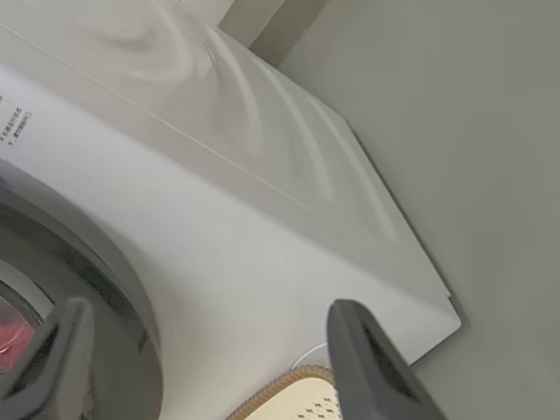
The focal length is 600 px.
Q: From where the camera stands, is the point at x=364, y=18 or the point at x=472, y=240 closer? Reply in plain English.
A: The point at x=472, y=240 is closest.
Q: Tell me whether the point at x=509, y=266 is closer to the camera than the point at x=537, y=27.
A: Yes
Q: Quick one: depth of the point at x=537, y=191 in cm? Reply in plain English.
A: Close to 63.9 cm.
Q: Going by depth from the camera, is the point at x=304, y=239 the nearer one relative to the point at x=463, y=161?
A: Yes
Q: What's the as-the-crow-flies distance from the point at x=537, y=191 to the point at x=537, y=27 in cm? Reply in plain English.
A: Roughly 22.4 cm in a straight line.
